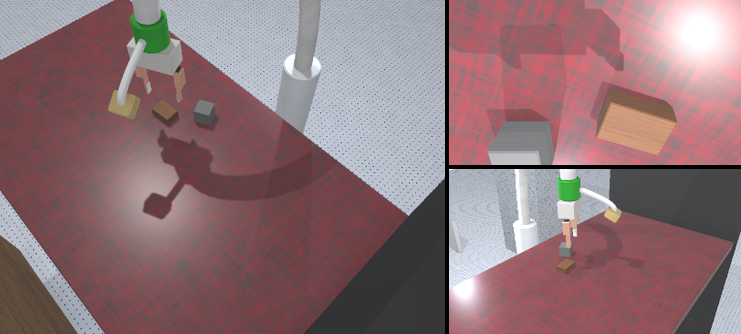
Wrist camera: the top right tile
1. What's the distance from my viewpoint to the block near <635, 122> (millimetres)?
It's about 192 mm away.
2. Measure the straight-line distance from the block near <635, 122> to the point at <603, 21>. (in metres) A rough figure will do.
approx 0.07 m
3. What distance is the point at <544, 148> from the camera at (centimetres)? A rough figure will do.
The depth is 21 cm.
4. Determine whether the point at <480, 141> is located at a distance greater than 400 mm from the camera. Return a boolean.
false
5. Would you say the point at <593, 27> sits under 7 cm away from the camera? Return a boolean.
false
